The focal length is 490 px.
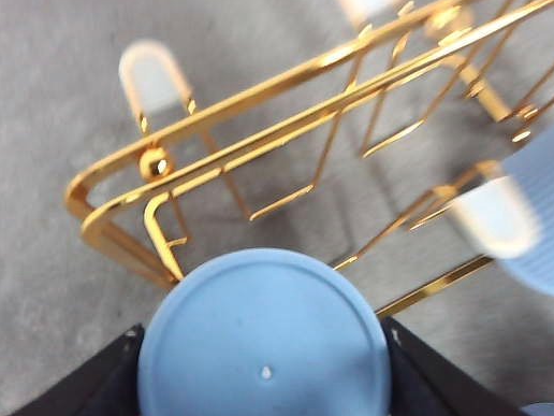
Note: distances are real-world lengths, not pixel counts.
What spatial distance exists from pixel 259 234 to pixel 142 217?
73mm

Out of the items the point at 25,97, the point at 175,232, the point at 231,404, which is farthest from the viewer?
the point at 25,97

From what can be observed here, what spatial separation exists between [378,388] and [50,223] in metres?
0.25

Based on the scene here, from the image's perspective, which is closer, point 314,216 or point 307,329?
point 307,329

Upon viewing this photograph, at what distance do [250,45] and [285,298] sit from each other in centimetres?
26.2

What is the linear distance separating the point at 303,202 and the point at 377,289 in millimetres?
69

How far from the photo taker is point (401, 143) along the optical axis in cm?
31.5

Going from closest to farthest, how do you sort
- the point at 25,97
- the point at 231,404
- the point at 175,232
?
the point at 231,404 < the point at 175,232 < the point at 25,97

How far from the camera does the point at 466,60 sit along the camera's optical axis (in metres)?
0.30

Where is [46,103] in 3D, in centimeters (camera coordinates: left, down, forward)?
(15.2, -6.9, 32.1)

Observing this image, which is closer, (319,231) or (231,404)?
(231,404)

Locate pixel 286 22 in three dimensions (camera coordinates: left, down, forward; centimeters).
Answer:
(-0.6, -12.8, 34.1)

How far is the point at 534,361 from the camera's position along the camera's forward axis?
27.8 centimetres

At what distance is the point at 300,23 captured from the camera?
1.117ft

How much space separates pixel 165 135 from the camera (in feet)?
0.41

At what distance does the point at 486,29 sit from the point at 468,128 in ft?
0.64

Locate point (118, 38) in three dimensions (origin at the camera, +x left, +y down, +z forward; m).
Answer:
(0.108, -0.116, 0.335)

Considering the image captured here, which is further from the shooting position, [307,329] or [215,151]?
[215,151]

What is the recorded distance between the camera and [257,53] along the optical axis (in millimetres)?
333

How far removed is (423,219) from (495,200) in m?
0.14

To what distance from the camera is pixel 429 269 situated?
292 millimetres

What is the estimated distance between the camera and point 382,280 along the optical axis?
290 millimetres

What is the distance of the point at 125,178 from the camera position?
0.31 m
